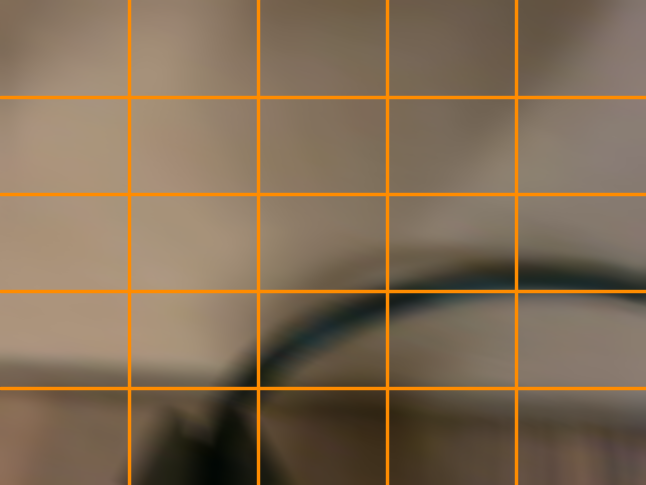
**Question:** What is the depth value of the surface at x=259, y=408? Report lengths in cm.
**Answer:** Approximately 15.7 cm.

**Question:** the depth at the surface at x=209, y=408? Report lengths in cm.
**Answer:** About 16.1 cm from the camera.

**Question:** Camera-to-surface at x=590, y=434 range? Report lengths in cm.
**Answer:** Approximately 14.1 cm.

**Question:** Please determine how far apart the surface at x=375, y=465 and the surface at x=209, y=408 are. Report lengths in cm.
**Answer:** 4.1 cm or so.

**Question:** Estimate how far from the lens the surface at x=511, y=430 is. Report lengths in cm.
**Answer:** Somewhere near 14.5 cm.

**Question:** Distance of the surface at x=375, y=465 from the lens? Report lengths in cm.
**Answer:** The camera is 14.8 cm from the surface at x=375, y=465.

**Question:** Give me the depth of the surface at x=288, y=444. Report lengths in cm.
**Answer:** 15.2 cm, roughly.

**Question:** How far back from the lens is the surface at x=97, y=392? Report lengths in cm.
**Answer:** Roughly 16.6 cm.

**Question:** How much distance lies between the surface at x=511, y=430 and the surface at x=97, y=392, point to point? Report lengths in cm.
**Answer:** I get 9.8 cm.

